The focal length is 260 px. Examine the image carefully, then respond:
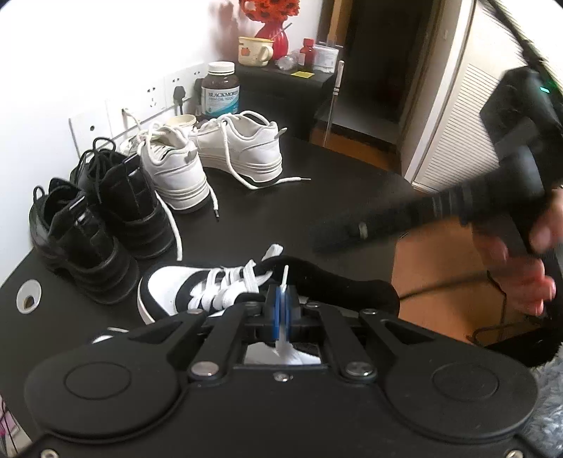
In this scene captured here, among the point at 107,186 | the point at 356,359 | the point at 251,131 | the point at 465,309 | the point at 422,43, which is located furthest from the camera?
the point at 422,43

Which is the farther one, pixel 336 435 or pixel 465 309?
pixel 465 309

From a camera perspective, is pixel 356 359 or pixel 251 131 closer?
pixel 356 359

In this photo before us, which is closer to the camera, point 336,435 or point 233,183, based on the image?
point 336,435

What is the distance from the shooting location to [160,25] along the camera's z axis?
41.8 cm

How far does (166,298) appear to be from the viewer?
23.3 centimetres

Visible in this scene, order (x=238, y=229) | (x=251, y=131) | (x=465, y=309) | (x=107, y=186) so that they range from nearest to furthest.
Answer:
(x=107, y=186) → (x=238, y=229) → (x=251, y=131) → (x=465, y=309)

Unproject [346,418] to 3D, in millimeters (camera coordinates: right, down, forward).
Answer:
(13, 39, 43)

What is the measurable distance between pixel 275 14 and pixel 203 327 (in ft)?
2.639

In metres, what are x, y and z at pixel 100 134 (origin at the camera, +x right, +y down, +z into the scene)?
(-0.366, -0.192, 0.413)

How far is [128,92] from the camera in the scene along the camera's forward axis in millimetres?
436

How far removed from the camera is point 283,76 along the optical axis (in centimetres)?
60.1

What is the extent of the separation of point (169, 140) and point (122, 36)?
27.2cm

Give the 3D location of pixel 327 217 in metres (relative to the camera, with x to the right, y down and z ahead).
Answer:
(0.080, -0.020, 0.460)

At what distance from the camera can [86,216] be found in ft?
0.748

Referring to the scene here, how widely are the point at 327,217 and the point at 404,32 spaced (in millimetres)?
3120

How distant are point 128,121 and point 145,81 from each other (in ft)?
0.329

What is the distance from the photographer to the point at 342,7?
1.165 m

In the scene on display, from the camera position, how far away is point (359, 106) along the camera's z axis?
2.910 meters

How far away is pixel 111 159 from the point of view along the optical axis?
0.314m

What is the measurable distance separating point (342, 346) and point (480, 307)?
1.664m

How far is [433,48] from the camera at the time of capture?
1.537m

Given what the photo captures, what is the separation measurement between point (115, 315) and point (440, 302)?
4.753 feet
